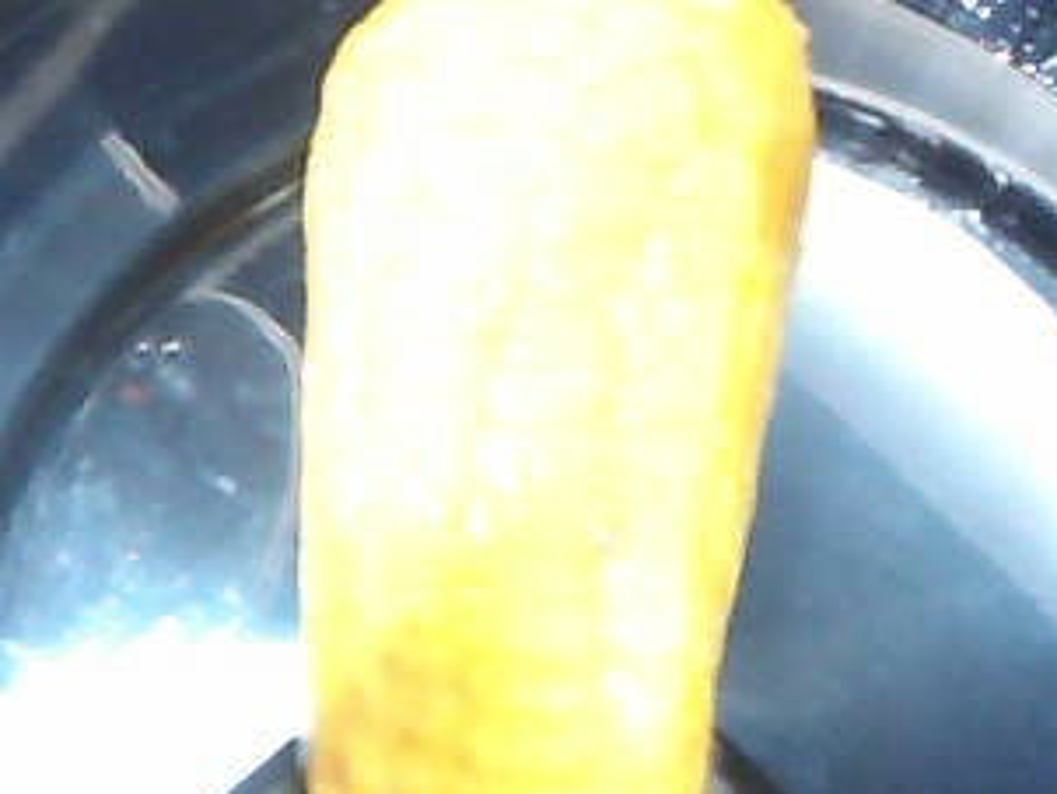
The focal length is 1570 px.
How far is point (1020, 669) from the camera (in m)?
0.18
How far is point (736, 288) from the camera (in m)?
0.11
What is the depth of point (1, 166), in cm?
14.9
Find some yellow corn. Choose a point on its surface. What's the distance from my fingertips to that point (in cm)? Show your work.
Where the fingertips would meet: pixel (502, 775), depth ≈ 13.4 cm
Yellow corn: pixel (558, 176), depth ≈ 10.7 cm
Ahead = object depth − fingertip depth = 10.7 − 13.4 = -2.7 cm
Right of the fingertips ≈ 0.4 cm
Down from the fingertips ≈ -4.6 cm
Distance = √(ahead² + right² + down²) = √((-2.7)² + 0.4² + (-4.6)²) = 5.3 cm
